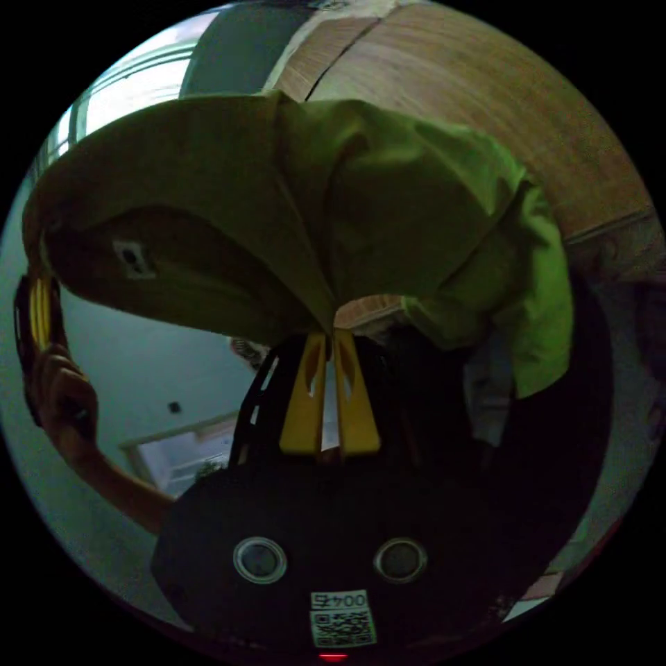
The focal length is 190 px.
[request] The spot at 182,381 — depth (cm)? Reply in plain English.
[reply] The spot at 182,381 lies at roughly 151 cm from the camera.
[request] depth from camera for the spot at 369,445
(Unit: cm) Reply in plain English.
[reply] The spot at 369,445 is at a depth of 6 cm.
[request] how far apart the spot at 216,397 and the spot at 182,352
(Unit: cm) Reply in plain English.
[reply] The distance of the spot at 216,397 from the spot at 182,352 is about 55 cm.
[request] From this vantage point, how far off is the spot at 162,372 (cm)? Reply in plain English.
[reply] The depth of the spot at 162,372 is 142 cm.
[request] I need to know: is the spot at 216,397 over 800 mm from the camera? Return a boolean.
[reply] True
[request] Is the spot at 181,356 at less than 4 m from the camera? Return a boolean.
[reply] True
